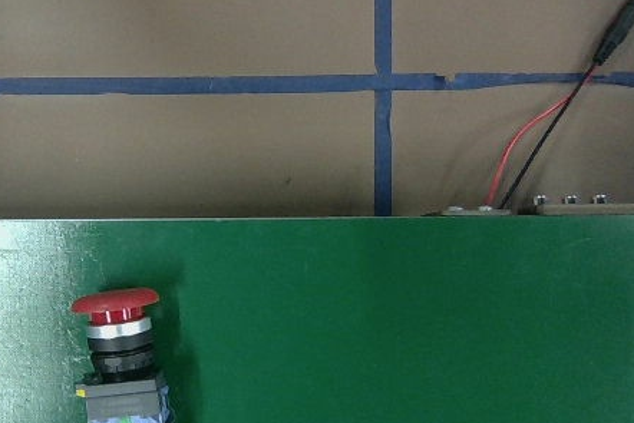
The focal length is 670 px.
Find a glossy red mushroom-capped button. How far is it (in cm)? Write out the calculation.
Location: (111, 307)
Opposite edges: (74, 311), (156, 302)
Apparent span = sqrt((156 - 74)^2 + (311 - 302)^2) = 82 px
Actual span: about 3.7 cm
Depth = focal length * actual span / apparent span = 670 * 3.7 / 82 = 30.2 cm
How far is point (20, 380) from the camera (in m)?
0.319
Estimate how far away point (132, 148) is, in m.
0.387
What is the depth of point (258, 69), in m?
0.386
